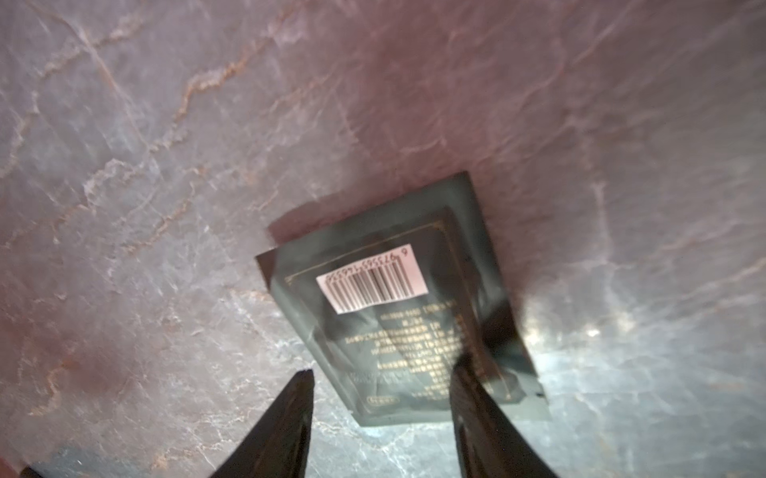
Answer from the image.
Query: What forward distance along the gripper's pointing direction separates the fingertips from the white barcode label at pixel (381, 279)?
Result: 1.3 cm
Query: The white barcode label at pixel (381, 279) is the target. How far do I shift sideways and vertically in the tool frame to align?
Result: 0.1 cm to the right, then 3.4 cm up
